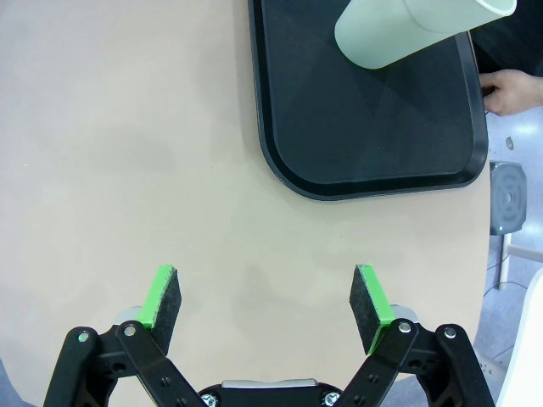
[INFO] estimated depth of the surface at x=135, y=113 (cm): 24
[INFO] estimated 3D distance, the surface at x=122, y=69 to the surface at x=135, y=113 (cm): 5
[INFO] camera depth of the surface at x=135, y=136 (cm): 24
[INFO] the surface at x=505, y=393 camera distance (cm): 40
[INFO] the surface at x=312, y=231 depth (from camera) (cm): 28
